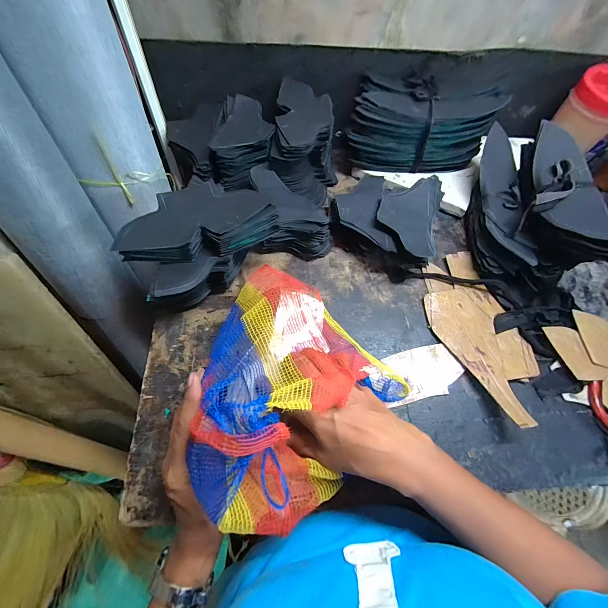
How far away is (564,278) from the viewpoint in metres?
0.461

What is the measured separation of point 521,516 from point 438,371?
0.533 ft

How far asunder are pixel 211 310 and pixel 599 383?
53.7cm

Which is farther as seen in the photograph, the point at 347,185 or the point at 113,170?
the point at 347,185

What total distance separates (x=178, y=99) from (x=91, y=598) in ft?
3.232

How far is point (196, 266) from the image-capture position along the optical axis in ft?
1.188

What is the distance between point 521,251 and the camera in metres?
0.402

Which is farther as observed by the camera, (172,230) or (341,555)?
(172,230)

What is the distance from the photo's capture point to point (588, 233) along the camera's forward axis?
0.337 metres

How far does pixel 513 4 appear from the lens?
0.440 metres

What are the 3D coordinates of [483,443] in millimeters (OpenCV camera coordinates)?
(221, 172, 342)

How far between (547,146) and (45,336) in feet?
2.682

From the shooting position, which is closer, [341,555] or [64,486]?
[341,555]

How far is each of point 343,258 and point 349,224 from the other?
6.1 centimetres

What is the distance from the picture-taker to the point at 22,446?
1.330ft

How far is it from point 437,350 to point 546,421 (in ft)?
0.503

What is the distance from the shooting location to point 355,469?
0.236m

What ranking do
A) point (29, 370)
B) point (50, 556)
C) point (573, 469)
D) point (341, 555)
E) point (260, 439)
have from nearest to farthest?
point (260, 439)
point (341, 555)
point (573, 469)
point (29, 370)
point (50, 556)

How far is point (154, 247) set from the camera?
0.331 metres

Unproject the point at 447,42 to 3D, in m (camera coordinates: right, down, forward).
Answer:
(0.247, -0.450, 0.478)

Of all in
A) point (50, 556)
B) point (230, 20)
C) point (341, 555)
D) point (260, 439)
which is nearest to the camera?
point (260, 439)

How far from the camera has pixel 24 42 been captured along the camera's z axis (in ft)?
0.927

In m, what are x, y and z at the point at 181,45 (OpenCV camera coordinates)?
(-0.210, -0.442, 0.474)
